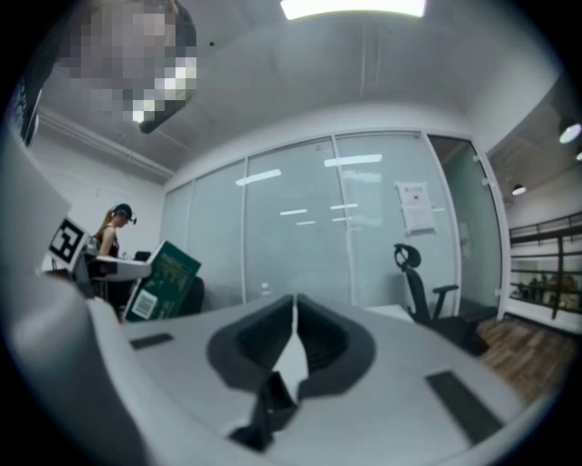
Estimate the distance that separates the point at (172, 196) and the point at (251, 146).
(A) 433 cm
(B) 200 cm
Answer:
B
Report the depth value at the point at (268, 135).
(A) 254 cm
(B) 164 cm
(C) 68 cm
(D) 105 cm
Answer:
B
What's the range from the camera to the point at (272, 192)?
(A) 68 cm
(B) 100 cm
(C) 145 cm
(D) 211 cm
Answer:
C
Distance, the point at (195, 176) to the point at (268, 135)?
(A) 98 cm
(B) 143 cm
Answer:
B
